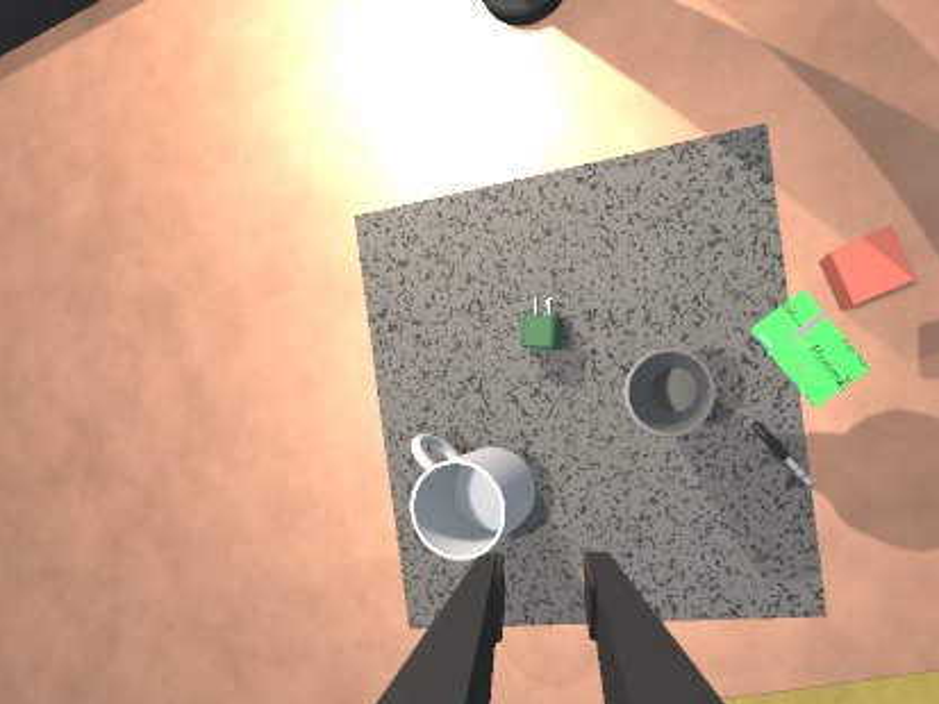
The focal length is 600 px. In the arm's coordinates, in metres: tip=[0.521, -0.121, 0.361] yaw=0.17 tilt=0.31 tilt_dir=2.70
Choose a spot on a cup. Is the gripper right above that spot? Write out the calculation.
Cup: pixel (669, 391)
Where the gripper would land: (649, 439)
Offset right in the image ≈ 0.018 m
Offset up in the image ≈ 0.042 m
Image right, in the arm's axes = (cos(yaw), sin(yaw)) = (cos(0.17), sin(0.17)) = (0.986, 0.169)
Image up, in the arm's axes = (-sin(yaw), cos(yaw)) = (-0.169, 0.986)
Move = offset right · image right + offset up · image up = 0.018 · (0.986, 0.169) + 0.042 · (-0.169, 0.986) = (0.011, 0.044) m
Target = tip + move = (0.521, -0.121) + (0.011, 0.044) = (0.532, -0.077) m
Length of the move = √(0.011² + 0.044²) = 0.045 m
Lined up (within 0.02 m)? 0.045 ≥ 0.02, so no
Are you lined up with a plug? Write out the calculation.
Plug: pixel (780, 450)
Where the gripper would land: (649, 439)
Offset right in the image ≈ 0.110 m
Offset up in the image ≈ -0.009 m
Image right, in the arm's axes = (cos(yaw), sin(yaw)) = (cos(0.17), sin(0.17)) = (0.986, 0.169)
Image up, in the arm's axes = (-sin(yaw), cos(yaw)) = (-0.169, 0.986)
Move = offset right · image right + offset up · image up = 0.110 · (0.986, 0.169) + (-0.009) · (-0.169, 0.986) = (0.110, 0.010) m
Target = tip + move = (0.521, -0.121) + (0.110, 0.010) = (0.631, -0.111) m
Length of the move = √(0.110² + 0.010²) = 0.110 m
Lined up (within 0.02 m)? 0.110 ≥ 0.02, so no
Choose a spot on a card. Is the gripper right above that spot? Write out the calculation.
Card: pixel (810, 348)
Where the gripper would land: (649, 439)
Offset right in the image ≈ 0.135 m
Offset up in the image ≈ 0.077 m
Image right, in the arm's axes = (cos(yaw), sin(yaw)) = (cos(0.17), sin(0.17)) = (0.986, 0.169)
Image up, in the arm's axes = (-sin(yaw), cos(yaw)) = (-0.169, 0.986)
Move = offset right · image right + offset up · image up = 0.135 · (0.986, 0.169) + 0.077 · (-0.169, 0.986) = (0.120, 0.099) m
Target = tip + move = (0.521, -0.121) + (0.120, 0.099) = (0.641, -0.022) m
Length of the move = √(0.120² + 0.099²) = 0.156 m
Lined up (within 0.02 m)? 0.156 ≥ 0.02, so no
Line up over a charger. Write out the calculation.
Charger: pixel (542, 328)
Where the gripper would land: (649, 439)
Offset right in the image ≈ -0.089 m
Offset up in the image ≈ 0.102 m
Image right, in the arm's axes = (cos(yaw), sin(yaw)) = (cos(0.17), sin(0.17)) = (0.986, 0.169)
Image up, in the arm's axes = (-sin(yaw), cos(yaw)) = (-0.169, 0.986)
Move = offset right · image right + offset up · image up = -0.089 · (0.986, 0.169) + 0.102 · (-0.169, 0.986) = (-0.105, 0.086) m
Target = tip + move = (0.521, -0.121) + (-0.105, 0.086) = (0.416, -0.035) m
Length of the move = √((-0.105)² + 0.086²) = 0.136 m
Already lined up (within 0.02 m)? 0.136 ≥ 0.02, so no
